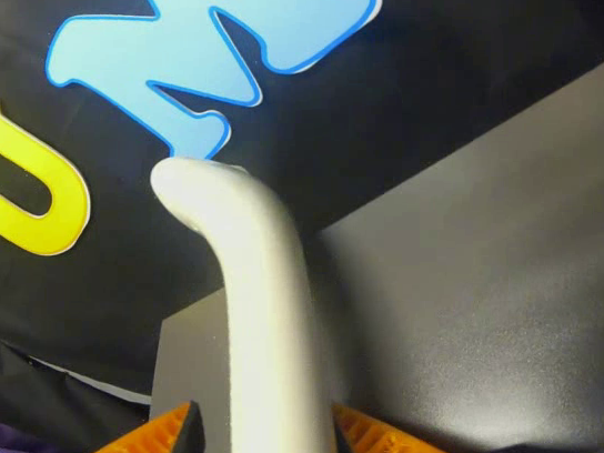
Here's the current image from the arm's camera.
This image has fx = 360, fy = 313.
<question>So is the grey panel at pixel (563, 283) further from the camera than 30 cm, would you say? (yes/no)</question>
<answer>no</answer>
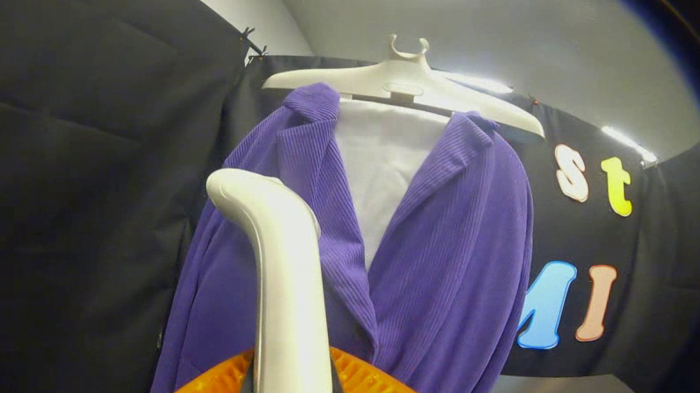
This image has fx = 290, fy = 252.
<question>So is the purple jacket at pixel (452, 267) further from the camera than 16 cm, would you say? (yes/no)</question>
<answer>yes</answer>
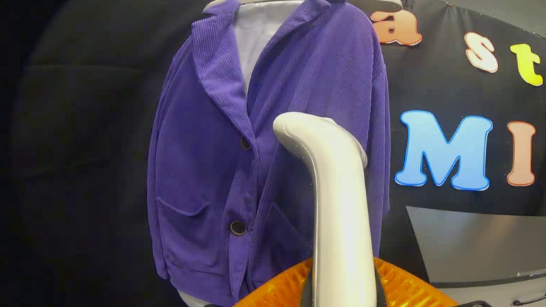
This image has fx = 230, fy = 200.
<question>So is the purple corduroy jacket at pixel (265, 144) further from the camera than 60 cm, would you say? (yes/no)</question>
<answer>no</answer>
